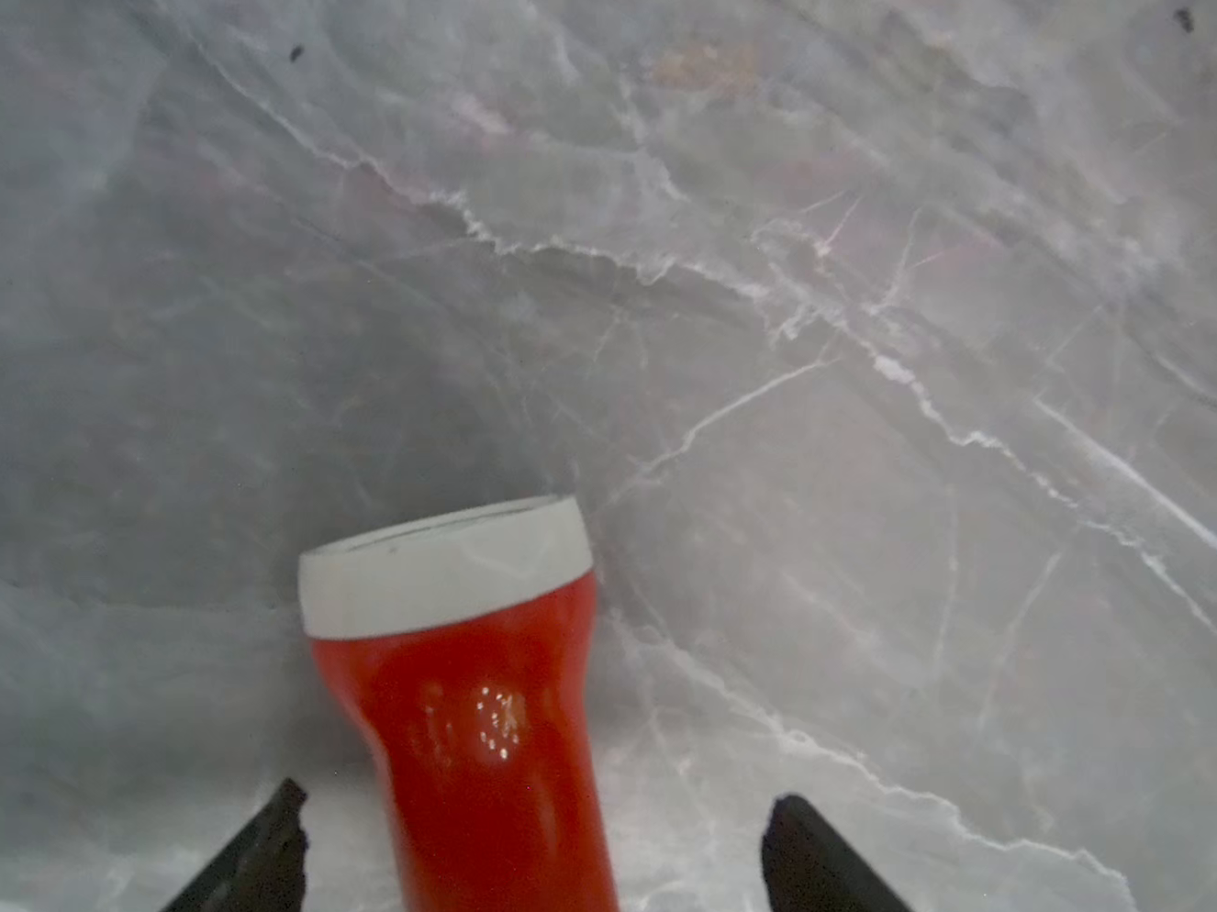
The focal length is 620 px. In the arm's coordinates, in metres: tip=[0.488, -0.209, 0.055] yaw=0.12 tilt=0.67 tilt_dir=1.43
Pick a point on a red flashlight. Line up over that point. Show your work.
Red flashlight: at (488, 737)
Spot straight below the gripper: (546, 822)
Error right in the image ≈ -0.009 m
Error up in the image ≈ 0.013 m
Image right, in the arm's axes = (cos(yaw), sin(yaw)) = (cos(0.12), sin(0.12)) = (0.993, 0.120)
Image up, in the arm's axes = (-sin(yaw), cos(yaw)) = (-0.120, 0.993)
Move = error right × image right + error up × image up = -0.009 × (0.993, 0.120) + 0.013 × (-0.120, 0.993) = (-0.010, 0.012) m
Goal = tip + move = (0.488, -0.209) + (-0.010, 0.012) = (0.478, -0.197) m
Length of the move = √((-0.010)² + 0.012²) = 0.016 m
Lined up before moving (within 0.02 m)? 0.016 < 0.02, so yes
